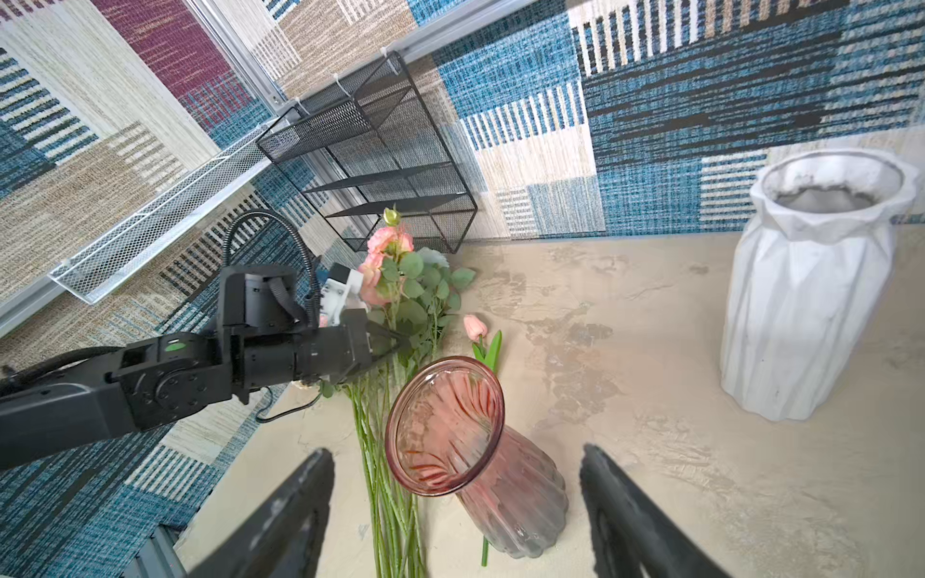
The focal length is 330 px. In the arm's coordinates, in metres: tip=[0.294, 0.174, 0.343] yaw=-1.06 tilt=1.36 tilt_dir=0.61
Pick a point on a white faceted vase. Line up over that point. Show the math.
White faceted vase: pixel (811, 300)
Going straight down, the gripper lands: below the image
Gap right in the image ≈ 0.196 m
Gap up in the image ≈ 0.124 m
Image right, in the arm's axes = (cos(yaw), sin(yaw)) = (cos(-1.06), sin(-1.06)) = (0.489, -0.872)
Image up, in the arm's axes = (-sin(yaw), cos(yaw)) = (0.872, 0.489)
Move = gap right · image right + gap up · image up = 0.196 · (0.489, -0.872) + 0.124 · (0.872, 0.489) = (0.204, -0.110) m
Target = tip + move = (0.294, 0.174) + (0.204, -0.110) = (0.498, 0.064) m
Length of the move = √(0.204² + (-0.110)²) = 0.232 m
Lined up before moving (within 0.02 m)? 0.232 ≥ 0.02, so no
